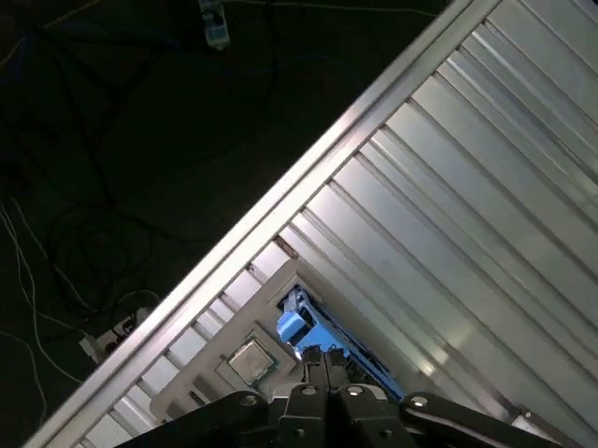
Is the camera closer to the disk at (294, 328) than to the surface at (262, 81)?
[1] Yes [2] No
[1]
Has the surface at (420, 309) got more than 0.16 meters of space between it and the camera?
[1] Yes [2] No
[1]
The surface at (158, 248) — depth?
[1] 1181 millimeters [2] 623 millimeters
[1]
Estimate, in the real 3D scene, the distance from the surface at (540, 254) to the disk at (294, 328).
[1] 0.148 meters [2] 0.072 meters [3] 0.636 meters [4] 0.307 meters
[4]
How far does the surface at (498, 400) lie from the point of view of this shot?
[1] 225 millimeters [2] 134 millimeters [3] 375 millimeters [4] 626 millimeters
[3]
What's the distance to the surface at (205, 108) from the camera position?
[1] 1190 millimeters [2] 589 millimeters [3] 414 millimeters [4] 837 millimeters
[1]
